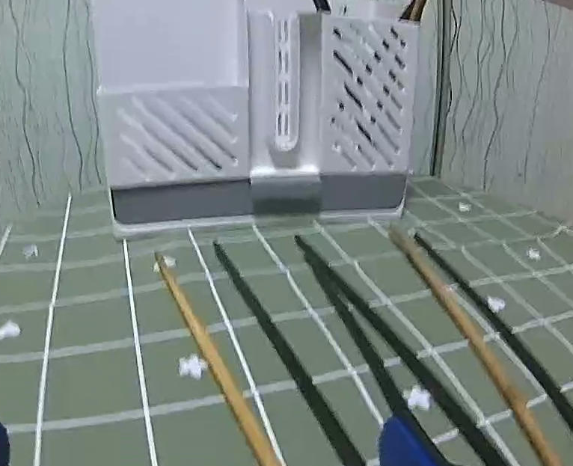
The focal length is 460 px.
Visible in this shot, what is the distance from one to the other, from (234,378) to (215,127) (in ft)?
0.593

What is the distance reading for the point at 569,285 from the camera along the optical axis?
0.309 m

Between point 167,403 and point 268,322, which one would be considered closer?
point 167,403

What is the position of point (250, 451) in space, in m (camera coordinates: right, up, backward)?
(-0.012, -0.085, -0.166)

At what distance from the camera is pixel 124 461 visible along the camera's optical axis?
154 millimetres

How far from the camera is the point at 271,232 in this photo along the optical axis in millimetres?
343

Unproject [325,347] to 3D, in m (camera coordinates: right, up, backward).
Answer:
(0.020, -0.057, -0.227)

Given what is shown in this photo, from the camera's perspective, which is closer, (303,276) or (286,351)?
(286,351)

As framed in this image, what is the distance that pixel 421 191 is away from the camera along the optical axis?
0.464m

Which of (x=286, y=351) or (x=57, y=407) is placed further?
(x=286, y=351)

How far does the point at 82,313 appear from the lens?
240 millimetres

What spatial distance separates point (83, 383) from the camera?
19.0 centimetres

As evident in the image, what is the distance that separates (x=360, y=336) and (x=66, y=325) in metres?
0.159

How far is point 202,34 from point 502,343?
0.275m

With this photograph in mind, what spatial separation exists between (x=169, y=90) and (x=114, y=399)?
0.203 metres

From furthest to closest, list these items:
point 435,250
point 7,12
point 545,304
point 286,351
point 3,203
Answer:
point 3,203
point 7,12
point 435,250
point 545,304
point 286,351

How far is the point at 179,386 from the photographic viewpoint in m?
0.196

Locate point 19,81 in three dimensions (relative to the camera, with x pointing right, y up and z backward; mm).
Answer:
(-413, 263, -628)

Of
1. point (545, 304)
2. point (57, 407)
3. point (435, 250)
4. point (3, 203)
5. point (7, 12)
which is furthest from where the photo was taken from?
point (3, 203)

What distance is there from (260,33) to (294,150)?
9.2cm

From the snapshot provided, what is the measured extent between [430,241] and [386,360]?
0.154 m

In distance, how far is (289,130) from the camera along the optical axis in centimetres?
33.5

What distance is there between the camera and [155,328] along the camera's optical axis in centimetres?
23.1
